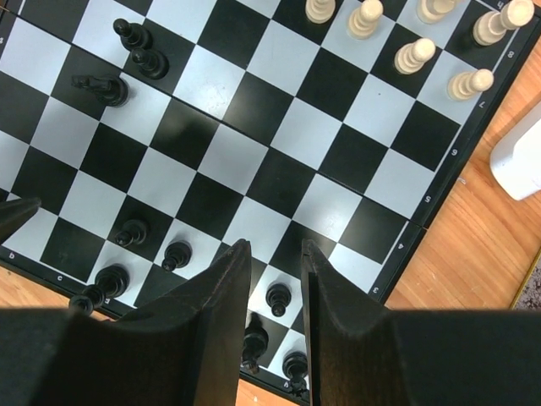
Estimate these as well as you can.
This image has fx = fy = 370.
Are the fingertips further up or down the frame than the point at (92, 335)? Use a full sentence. In the frame, the fingertips appear further up.
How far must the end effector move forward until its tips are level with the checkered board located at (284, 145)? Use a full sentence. Ignoring sideways offset, the checkered board located at (284, 145) is ahead of the fingertips along the tool axis by 8.1 centimetres.
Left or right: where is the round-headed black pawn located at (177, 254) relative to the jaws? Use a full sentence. In the photo, the round-headed black pawn located at (177, 254) is found to the left of the gripper.
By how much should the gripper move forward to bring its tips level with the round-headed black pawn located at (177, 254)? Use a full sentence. Depth-wise, along the approach, the round-headed black pawn located at (177, 254) lies in front of the fingers by 3.3 centimetres.
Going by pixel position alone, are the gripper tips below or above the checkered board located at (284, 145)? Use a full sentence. In the image, the gripper tips are below the checkered board located at (284, 145).
